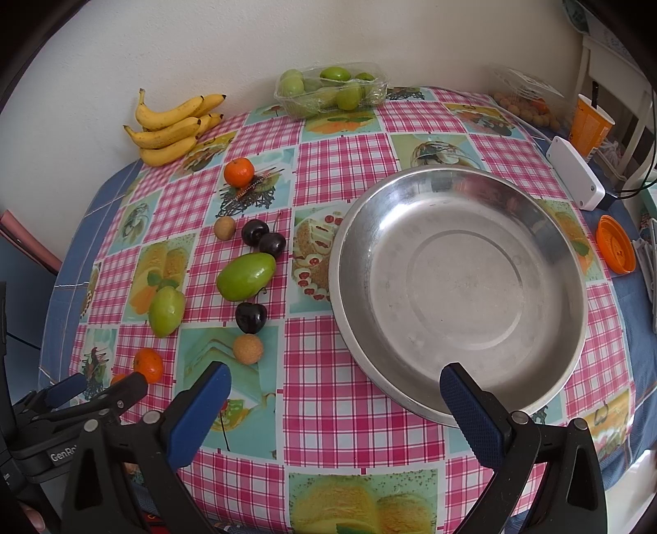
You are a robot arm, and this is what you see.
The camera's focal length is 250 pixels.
(1) What is the distance between the camera and the desk @ <340, 410> in centimetres?
Solution: 17
(2) depth from camera for the point at <153, 340>
Answer in centimetres.
Solution: 23
(3) Next: the metal pan @ <546, 229> or the point at <173, 100>, which is closer to the camera?
Solution: metal pan @ <546, 229>
(4) So which is further, the point at <433, 428> or the plate @ <455, 287>?
Solution: plate @ <455, 287>
(5) Which lies at a shorter distance from the camera: the point at <266, 497> or the point at <423, 234>?
Solution: point at <266, 497>
(6) Tell me whether the point at <435, 307> is closer to the camera than the point at <361, 491>. Return a boolean.
Solution: false
(7) Please determine how far apart the metal pan @ <546, 229> and the plate @ <455, 287> are. Answer in centimetres.
Solution: 12
